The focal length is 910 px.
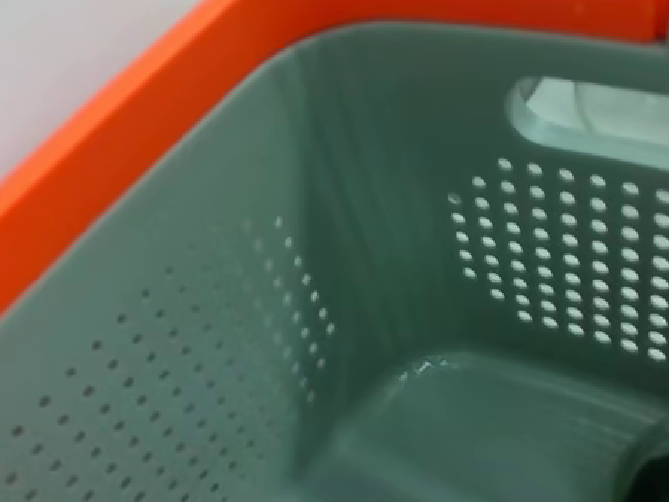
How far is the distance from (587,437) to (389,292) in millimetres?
93

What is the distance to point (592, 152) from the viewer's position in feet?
0.87

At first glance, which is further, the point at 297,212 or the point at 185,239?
the point at 297,212

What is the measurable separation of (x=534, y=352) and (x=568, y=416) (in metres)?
0.03

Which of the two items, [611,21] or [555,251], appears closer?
[611,21]

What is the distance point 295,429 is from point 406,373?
0.06m

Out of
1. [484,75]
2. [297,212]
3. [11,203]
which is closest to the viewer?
[11,203]

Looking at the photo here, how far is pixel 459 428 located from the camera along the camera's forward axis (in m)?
0.36

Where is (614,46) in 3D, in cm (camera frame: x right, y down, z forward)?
(7.2, -5.3, 23.3)

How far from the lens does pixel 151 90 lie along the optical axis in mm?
239

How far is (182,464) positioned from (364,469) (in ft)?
0.28

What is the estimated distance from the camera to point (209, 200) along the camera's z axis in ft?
0.88

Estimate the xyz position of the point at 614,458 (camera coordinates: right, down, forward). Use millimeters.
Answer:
(104, 77, 334)

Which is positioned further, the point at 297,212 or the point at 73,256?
the point at 297,212

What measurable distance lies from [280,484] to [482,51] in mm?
188

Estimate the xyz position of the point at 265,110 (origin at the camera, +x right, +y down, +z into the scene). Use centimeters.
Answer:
(-2.0, -4.2, 27.2)

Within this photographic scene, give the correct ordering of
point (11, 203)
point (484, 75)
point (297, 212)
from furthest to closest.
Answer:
1. point (297, 212)
2. point (484, 75)
3. point (11, 203)

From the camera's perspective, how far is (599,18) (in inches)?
9.08

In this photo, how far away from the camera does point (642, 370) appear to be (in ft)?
1.08

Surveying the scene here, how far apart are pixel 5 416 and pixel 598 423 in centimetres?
21.5

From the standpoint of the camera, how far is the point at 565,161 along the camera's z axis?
27.3 centimetres

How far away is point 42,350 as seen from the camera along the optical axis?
0.782 feet

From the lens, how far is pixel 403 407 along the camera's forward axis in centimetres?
37.2
